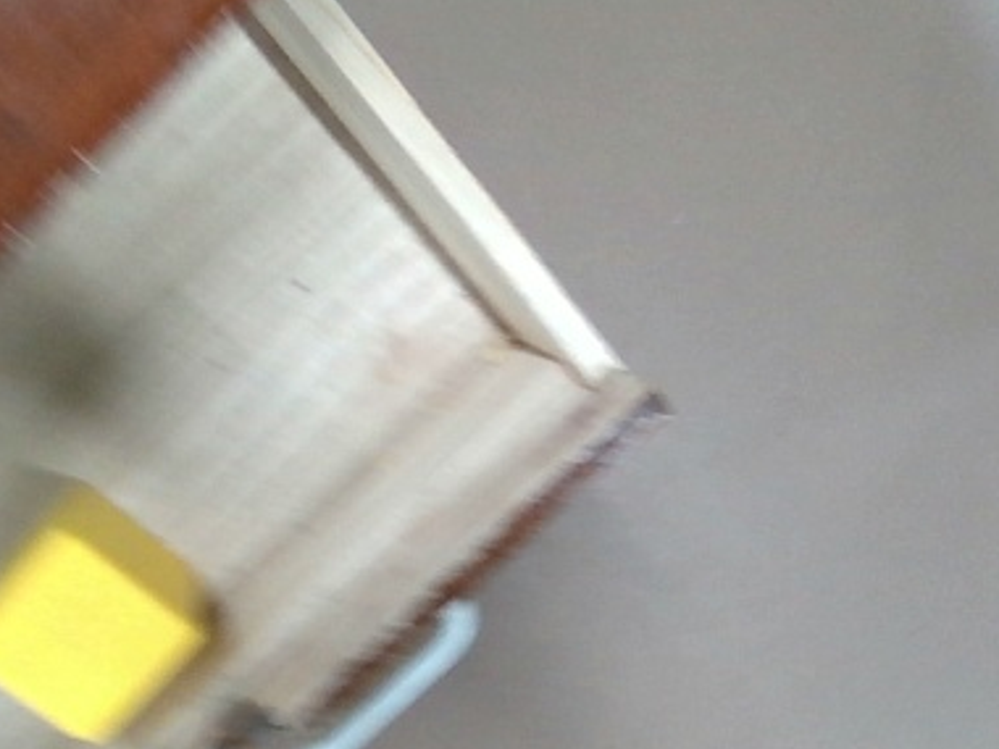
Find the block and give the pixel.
x=80, y=613
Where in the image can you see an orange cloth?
I don't see the orange cloth anywhere in the frame.
